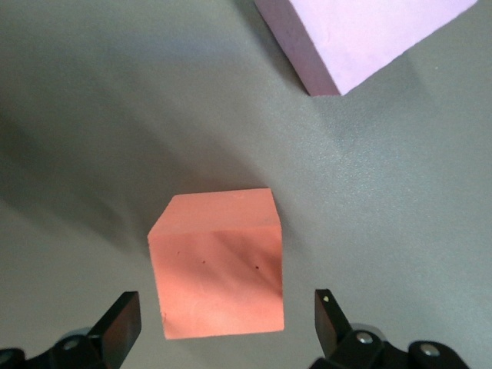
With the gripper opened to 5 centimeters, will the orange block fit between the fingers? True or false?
False
